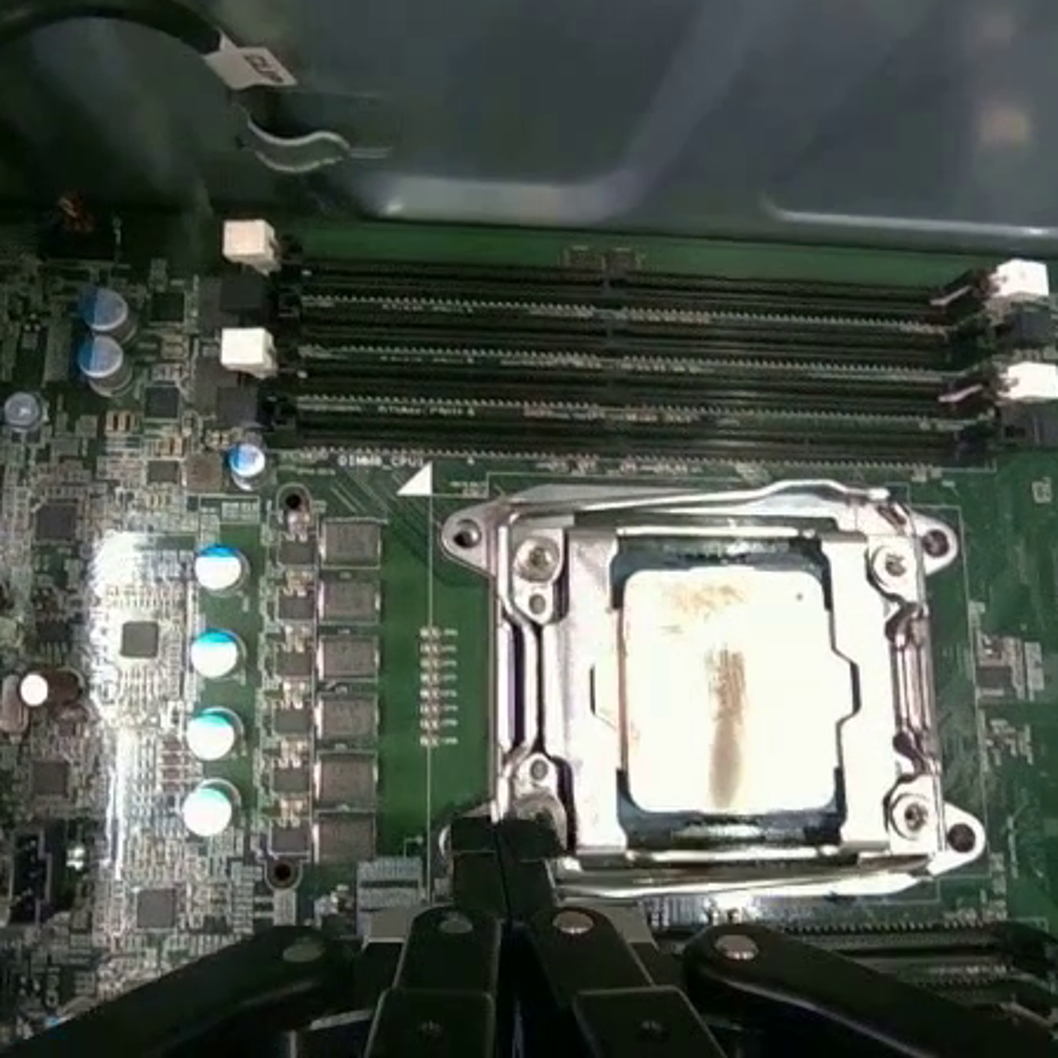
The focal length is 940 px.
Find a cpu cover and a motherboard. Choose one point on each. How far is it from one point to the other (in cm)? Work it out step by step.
Cpu cover: pixel (544, 636), depth ≈ 17.0 cm
Motherboard: pixel (46, 539), depth ≈ 16.9 cm
Difference in the image plane ≈ 9.2 cm
Depth difference = 17.0 - 16.9 = 0.1 cm
Total distance = sqrt(difference in the image plane^2 + depth difference^2) = sqrt(9.2^2 + 0.1^2) = 9.2 cm
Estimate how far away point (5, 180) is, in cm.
16.9
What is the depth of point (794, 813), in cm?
16.8
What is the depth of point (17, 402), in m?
0.171
